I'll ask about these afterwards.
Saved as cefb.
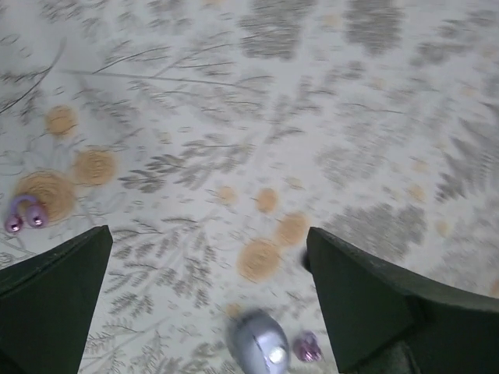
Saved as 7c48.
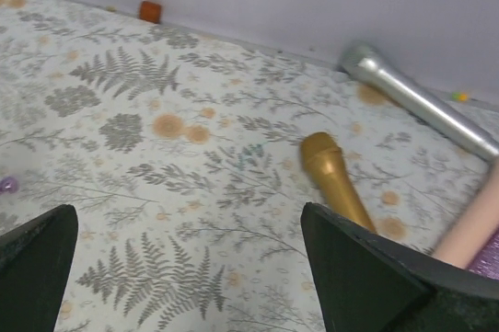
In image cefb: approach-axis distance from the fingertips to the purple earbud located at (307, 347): 0.013 meters
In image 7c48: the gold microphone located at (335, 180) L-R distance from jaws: 0.166 meters to the right
